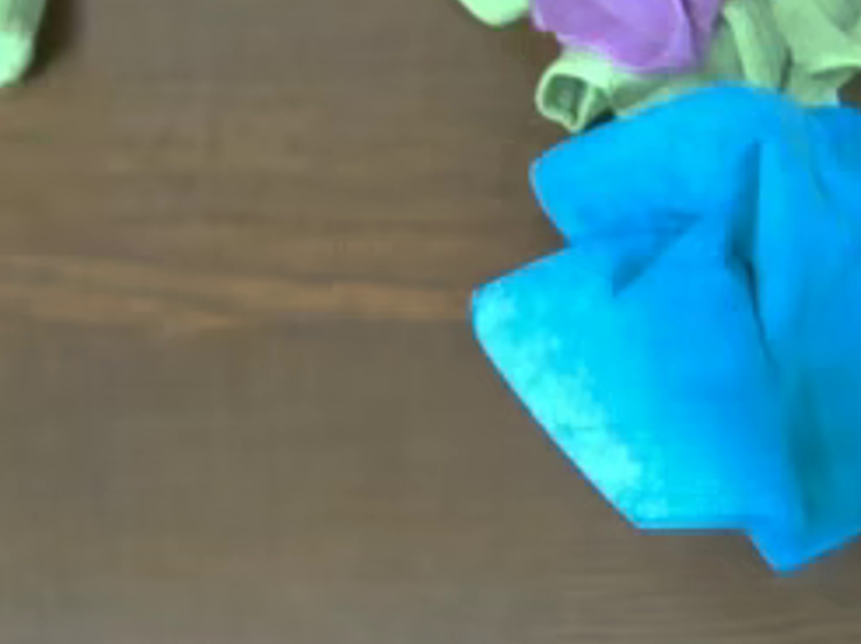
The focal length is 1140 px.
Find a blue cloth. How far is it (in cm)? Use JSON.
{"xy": [715, 348], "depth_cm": 41.9}
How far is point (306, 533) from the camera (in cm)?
44.4
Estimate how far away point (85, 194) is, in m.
0.500
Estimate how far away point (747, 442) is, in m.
0.408
